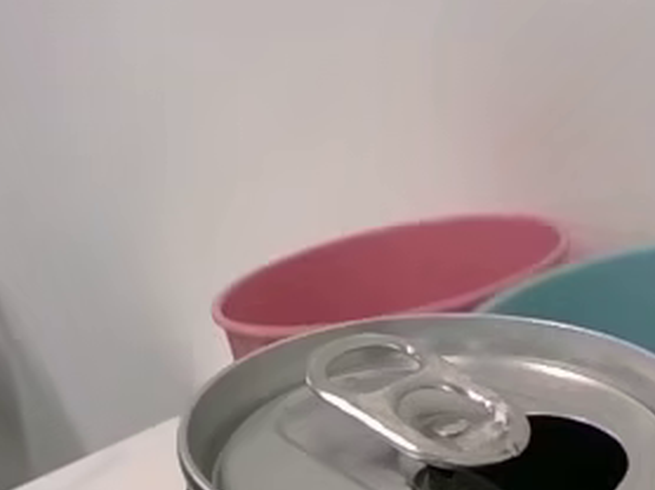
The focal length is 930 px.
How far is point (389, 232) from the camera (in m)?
0.494
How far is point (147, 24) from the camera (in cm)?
72.1
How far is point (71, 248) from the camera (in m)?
1.061
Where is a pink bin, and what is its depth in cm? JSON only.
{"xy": [462, 262], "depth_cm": 49.1}
